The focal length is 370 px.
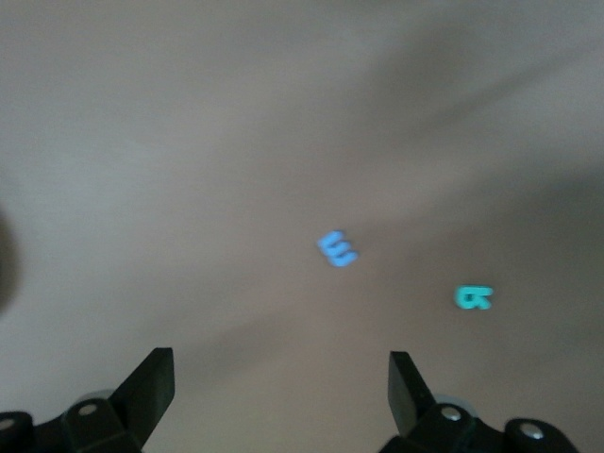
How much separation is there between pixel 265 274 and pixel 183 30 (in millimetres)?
251

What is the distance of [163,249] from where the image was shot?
1.271ft

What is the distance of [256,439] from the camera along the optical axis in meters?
0.442

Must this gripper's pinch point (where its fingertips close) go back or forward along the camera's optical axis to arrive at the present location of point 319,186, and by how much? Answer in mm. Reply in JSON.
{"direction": "forward", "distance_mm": 211}

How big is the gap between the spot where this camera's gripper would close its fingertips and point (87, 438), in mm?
87

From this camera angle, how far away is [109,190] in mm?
372

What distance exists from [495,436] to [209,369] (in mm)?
373

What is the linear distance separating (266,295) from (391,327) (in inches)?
5.69

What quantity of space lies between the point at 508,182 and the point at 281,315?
0.278m

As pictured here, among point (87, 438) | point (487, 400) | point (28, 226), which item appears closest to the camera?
point (87, 438)

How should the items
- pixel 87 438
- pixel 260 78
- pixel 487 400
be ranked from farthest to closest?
pixel 487 400, pixel 260 78, pixel 87 438

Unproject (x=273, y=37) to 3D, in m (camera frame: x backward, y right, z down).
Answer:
(-0.343, -0.030, -0.182)

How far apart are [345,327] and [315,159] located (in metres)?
0.189

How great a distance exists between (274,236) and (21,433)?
0.977 ft

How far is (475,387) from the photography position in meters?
0.429

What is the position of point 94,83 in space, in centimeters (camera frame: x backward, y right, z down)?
(-35.0, -20.3, -14.2)

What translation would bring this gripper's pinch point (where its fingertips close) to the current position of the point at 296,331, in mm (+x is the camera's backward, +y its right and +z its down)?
(-247, 1, 51)

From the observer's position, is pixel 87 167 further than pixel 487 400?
No

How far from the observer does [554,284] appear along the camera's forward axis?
15.81 inches

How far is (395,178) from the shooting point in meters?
0.374

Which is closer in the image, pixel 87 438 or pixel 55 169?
pixel 87 438

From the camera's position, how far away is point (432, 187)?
37.6cm

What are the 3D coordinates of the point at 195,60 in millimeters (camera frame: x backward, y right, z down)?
(-347, -104, -162)

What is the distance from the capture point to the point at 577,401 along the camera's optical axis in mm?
435

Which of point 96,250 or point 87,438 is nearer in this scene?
point 87,438

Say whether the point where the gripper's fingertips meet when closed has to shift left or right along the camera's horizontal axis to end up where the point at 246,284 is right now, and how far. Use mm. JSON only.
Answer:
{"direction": "left", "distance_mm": 53}

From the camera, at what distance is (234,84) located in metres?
0.352
